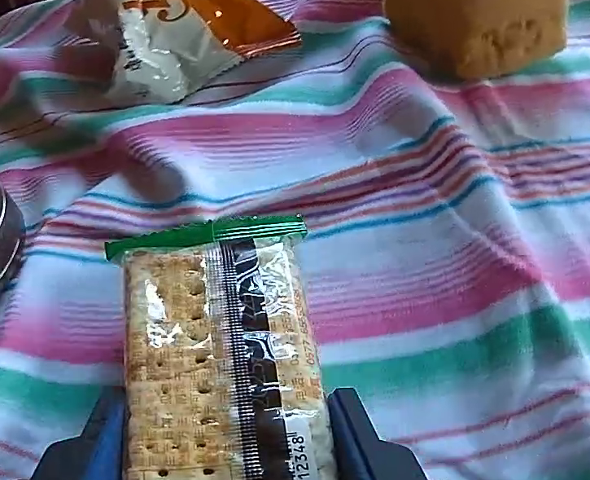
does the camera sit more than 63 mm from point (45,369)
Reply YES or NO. YES.
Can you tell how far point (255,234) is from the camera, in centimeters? Its depth is about 13.6 cm.
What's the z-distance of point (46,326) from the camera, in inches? Looks like 5.7 in.
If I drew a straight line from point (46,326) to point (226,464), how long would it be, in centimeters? They're about 8.3 cm apart.
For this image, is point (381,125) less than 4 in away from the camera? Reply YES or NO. NO.
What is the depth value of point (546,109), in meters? That's 0.192 m.
